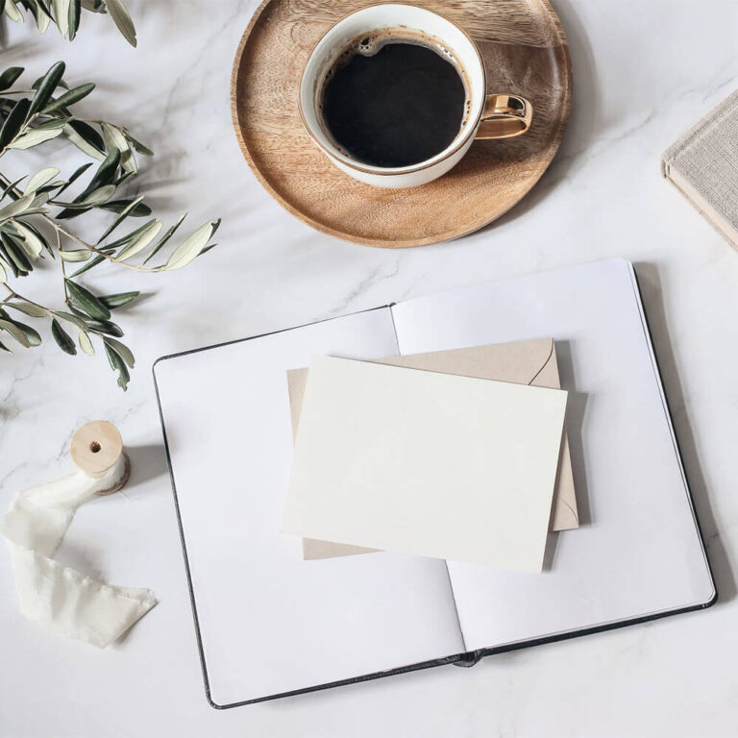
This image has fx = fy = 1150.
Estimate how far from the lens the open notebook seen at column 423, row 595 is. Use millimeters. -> 678 millimeters.
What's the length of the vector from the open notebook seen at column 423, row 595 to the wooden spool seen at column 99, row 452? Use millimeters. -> Close to 207 millimeters.
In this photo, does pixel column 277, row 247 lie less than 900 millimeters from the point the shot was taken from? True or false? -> true
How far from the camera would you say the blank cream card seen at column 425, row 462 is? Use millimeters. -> Depth: 677 millimeters.
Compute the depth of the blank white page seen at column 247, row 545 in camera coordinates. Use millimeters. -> It's about 689 millimeters away.
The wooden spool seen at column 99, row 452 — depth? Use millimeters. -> 671 millimeters.
